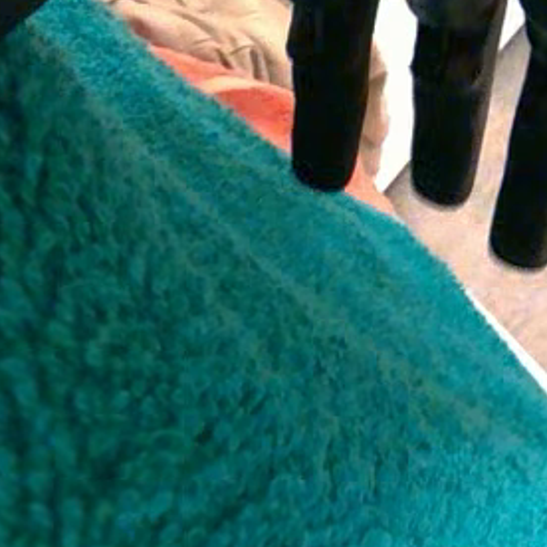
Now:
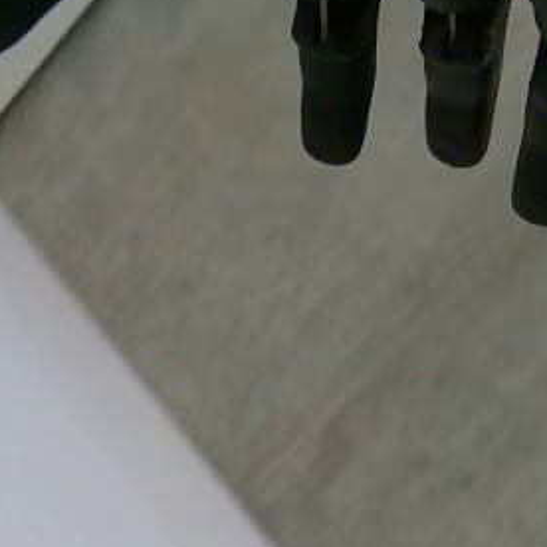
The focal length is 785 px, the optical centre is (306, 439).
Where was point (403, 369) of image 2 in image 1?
out of view
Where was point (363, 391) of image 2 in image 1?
out of view
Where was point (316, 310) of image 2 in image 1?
out of view
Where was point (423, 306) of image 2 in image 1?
out of view
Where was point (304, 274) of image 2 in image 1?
out of view
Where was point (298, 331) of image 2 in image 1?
out of view
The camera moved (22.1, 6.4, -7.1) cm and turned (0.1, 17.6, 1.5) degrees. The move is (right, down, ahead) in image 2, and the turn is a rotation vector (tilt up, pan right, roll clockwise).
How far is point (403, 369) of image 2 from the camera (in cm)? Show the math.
Same point in image 1: out of view, so can't triangulate
Estimated depth ≈ 69.0 cm
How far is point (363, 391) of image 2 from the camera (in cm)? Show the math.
Same point in image 1: out of view, so can't triangulate
Estimated depth ≈ 70.1 cm
